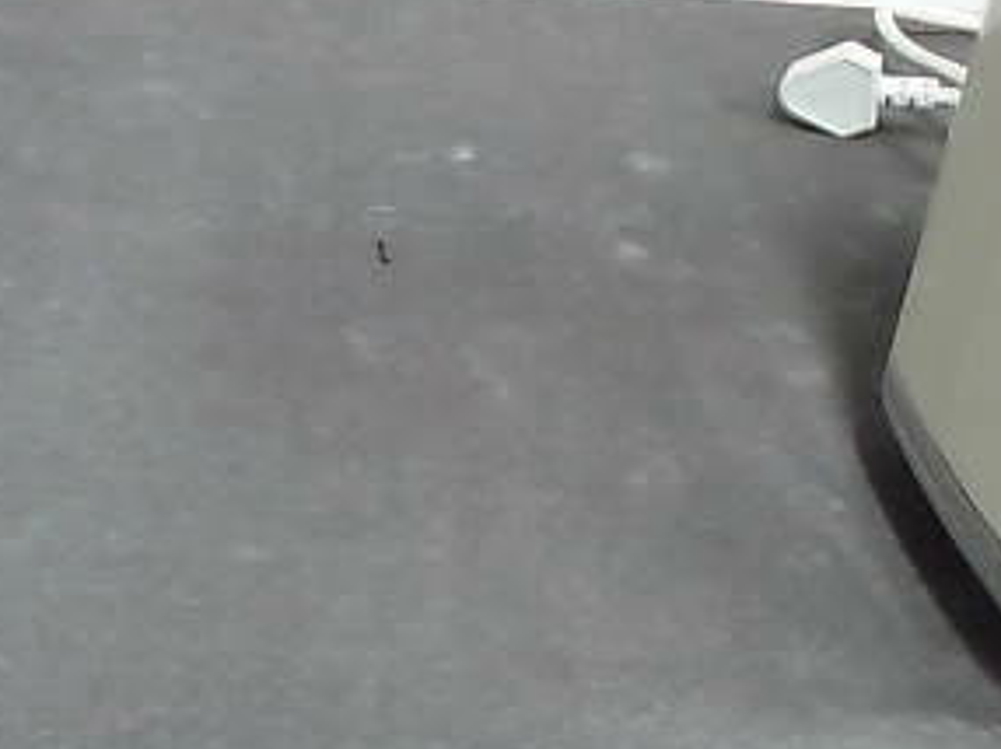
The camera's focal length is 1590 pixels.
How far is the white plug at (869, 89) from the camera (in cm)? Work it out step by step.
True size ≈ 3.0 cm
Edges: (848, 136), (884, 60)
Apparent size = sqrt((884 - 848)^2 + (136 - 60)^2) = 84 px
Distance from the camera = focal length * true size / apparent size = 1590 * 3.0 / 84 = 56.8 cm
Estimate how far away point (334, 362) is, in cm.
42.4
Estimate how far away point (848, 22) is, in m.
0.725
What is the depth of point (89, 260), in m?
0.458
